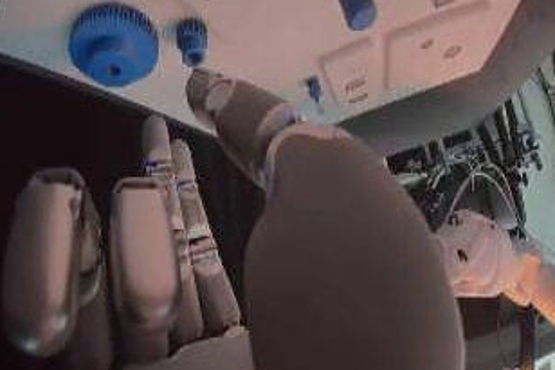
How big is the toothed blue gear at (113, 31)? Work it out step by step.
Physical size ≈ 4.6 cm
Edge pixels: (113, 2), (113, 85)
Size in pixels = 85 - 2 = 83 px
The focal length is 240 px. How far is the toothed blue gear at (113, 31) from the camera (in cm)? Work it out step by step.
Depth = focal length × physical size / size in pixels = 240 × 4.6 / 83 = 13.3 cm
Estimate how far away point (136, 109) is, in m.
0.220
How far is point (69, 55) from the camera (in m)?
0.136
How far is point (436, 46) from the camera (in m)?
0.178
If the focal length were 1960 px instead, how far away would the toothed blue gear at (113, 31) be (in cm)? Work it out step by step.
Depth = focal length × physical size / size in pixels = 1960 × 4.6 / 83 = 108.6 cm
